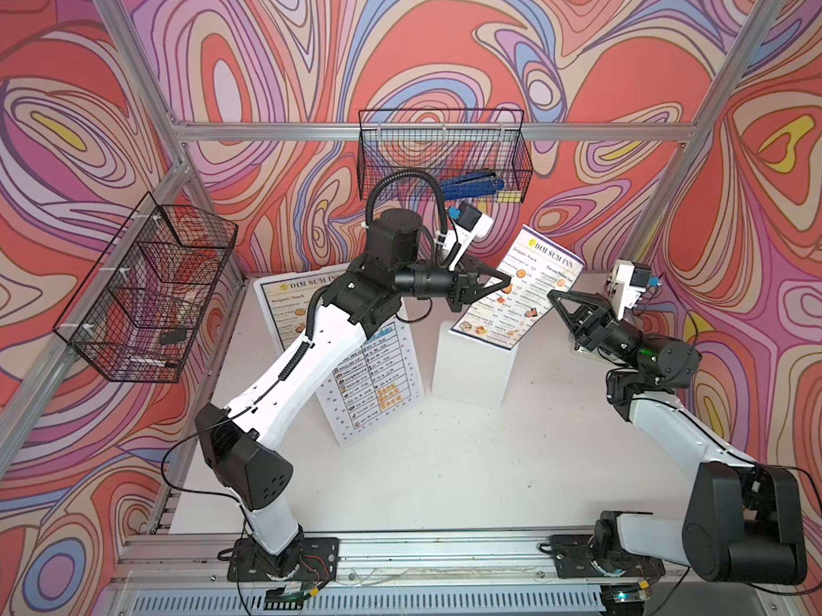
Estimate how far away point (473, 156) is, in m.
0.980
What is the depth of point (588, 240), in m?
1.181
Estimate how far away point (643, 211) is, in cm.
109.8
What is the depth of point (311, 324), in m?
0.488
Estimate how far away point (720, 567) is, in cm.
41.6
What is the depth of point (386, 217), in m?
0.524
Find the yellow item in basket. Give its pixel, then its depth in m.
(504, 195), 0.855 m
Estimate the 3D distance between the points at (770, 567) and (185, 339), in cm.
89.8
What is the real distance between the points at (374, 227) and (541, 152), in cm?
66.4
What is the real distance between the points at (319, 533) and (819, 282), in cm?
99.7
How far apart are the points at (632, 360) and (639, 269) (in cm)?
15.1
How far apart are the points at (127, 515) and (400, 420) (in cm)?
57.0
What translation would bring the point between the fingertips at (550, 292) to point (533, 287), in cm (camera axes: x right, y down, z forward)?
-3.4, -0.8, -1.9
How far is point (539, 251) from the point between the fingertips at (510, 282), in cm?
6.6
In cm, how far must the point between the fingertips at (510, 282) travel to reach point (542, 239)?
8.1
